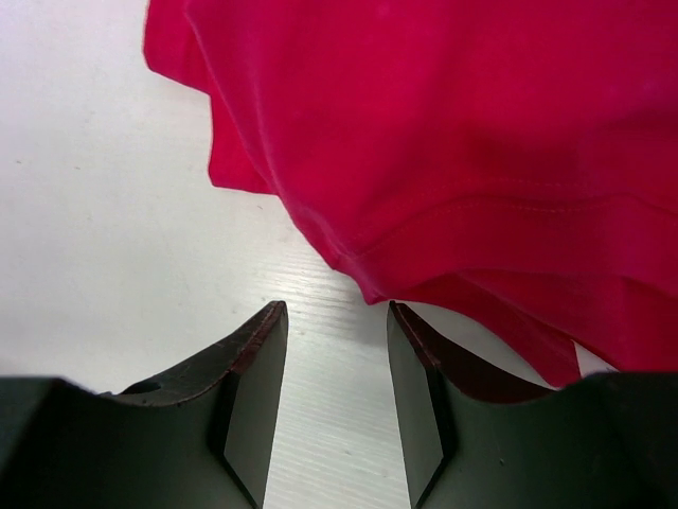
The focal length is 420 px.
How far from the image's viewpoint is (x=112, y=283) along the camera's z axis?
22.1cm

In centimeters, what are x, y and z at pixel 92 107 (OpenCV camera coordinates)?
(-12.1, -7.3, 20.6)

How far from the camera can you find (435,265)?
0.130 m

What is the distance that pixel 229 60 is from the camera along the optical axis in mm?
128

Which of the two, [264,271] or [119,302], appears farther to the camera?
[119,302]

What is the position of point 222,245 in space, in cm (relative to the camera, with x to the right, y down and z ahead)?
(-5.3, -0.3, 19.7)

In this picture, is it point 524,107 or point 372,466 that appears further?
point 372,466

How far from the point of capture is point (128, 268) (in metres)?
0.216

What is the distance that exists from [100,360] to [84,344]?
0.52 inches

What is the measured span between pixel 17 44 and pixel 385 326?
0.235 metres

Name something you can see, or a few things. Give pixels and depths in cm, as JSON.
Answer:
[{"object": "shirt", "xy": [477, 139], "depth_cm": 10.9}]

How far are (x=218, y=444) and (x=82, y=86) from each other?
0.208 meters

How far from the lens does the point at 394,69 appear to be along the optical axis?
4.30 inches

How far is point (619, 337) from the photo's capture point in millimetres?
123

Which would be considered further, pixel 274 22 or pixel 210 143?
pixel 210 143

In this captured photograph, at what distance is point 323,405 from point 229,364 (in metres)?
0.118

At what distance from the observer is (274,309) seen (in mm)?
135

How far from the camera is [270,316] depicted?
0.126 meters
